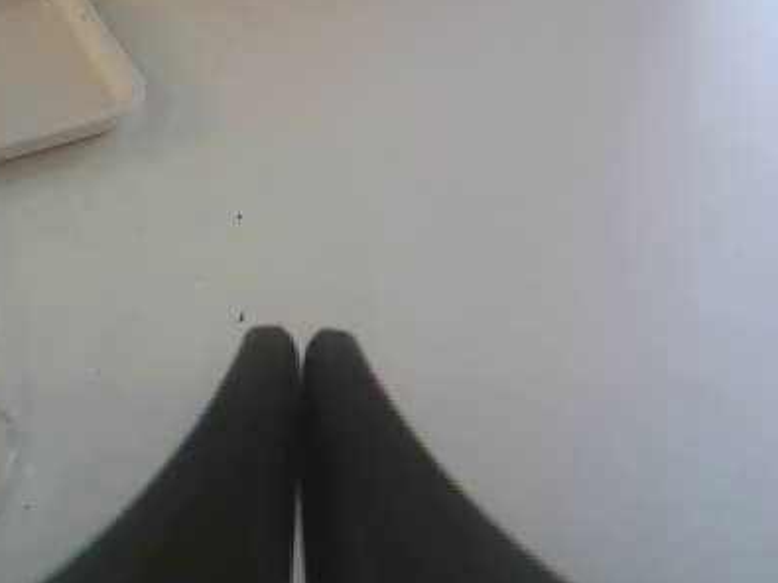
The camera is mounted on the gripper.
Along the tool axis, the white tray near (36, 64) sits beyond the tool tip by 16.0 inches.
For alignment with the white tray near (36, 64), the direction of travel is left.
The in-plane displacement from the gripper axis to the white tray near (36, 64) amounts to 5.1 inches left and 2.2 inches down.
